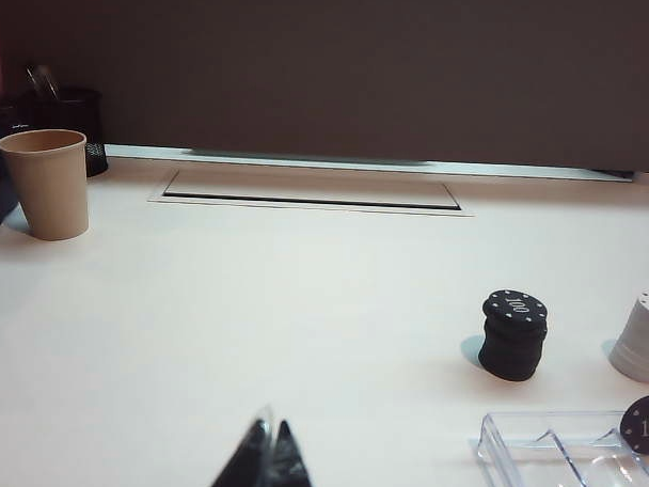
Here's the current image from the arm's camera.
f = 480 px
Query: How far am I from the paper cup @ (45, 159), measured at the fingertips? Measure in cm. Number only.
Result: 42.7
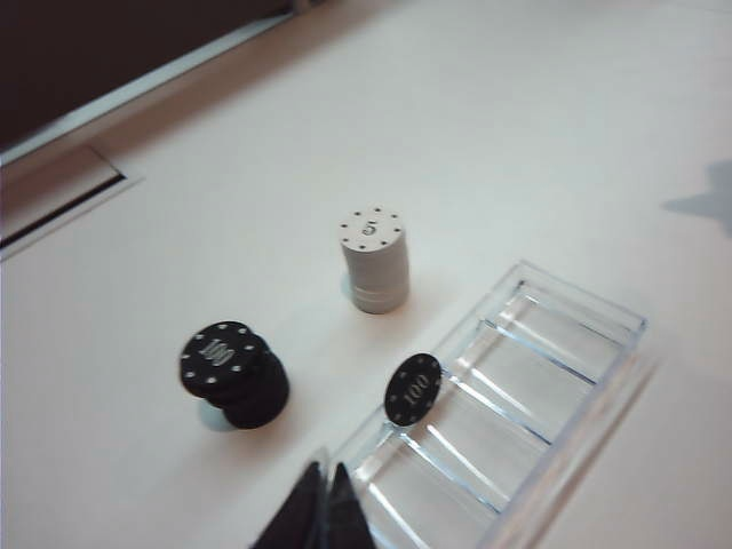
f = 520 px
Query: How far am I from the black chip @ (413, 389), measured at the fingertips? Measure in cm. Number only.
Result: 16.7
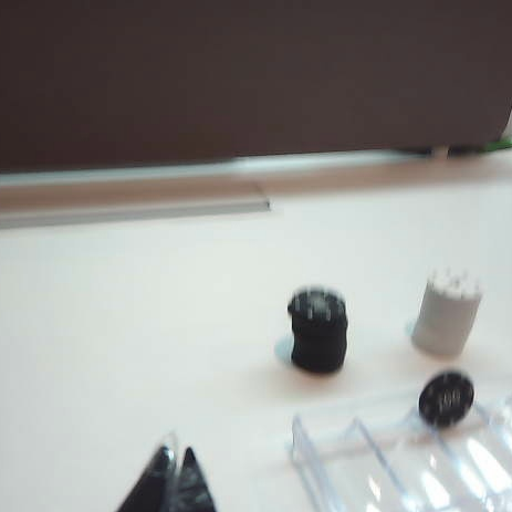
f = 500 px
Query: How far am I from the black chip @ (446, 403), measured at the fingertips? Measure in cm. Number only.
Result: 26.8
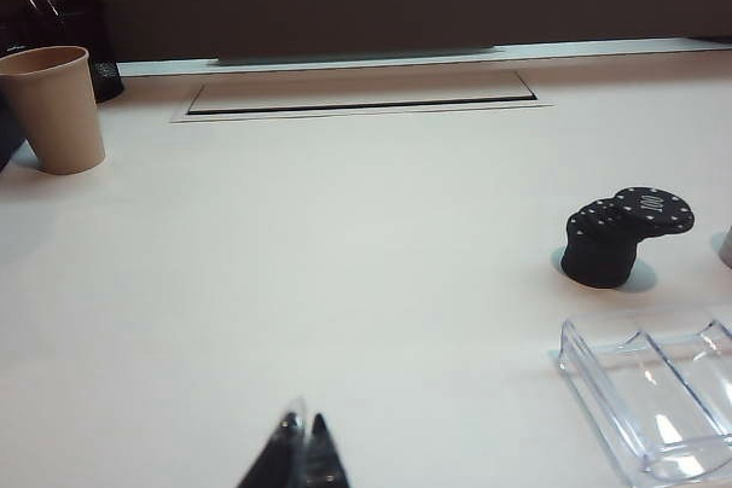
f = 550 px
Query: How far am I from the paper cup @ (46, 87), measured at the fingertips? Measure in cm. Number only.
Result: 43.2
